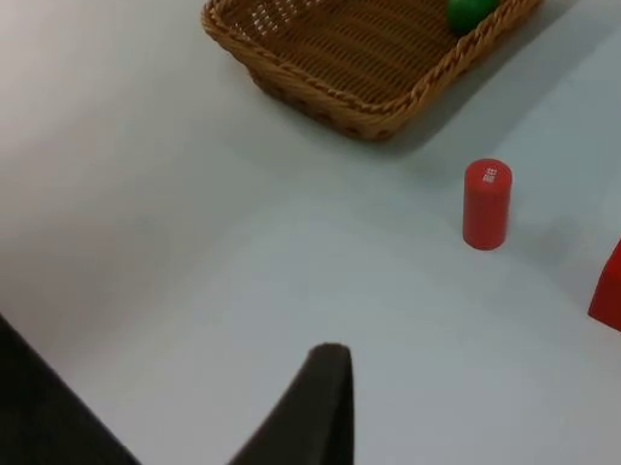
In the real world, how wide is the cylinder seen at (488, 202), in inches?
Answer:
1.1 in
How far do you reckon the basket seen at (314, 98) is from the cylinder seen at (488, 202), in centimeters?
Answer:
14.2 cm
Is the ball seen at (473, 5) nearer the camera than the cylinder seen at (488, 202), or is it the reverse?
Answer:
the cylinder
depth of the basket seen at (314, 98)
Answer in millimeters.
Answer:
496 mm
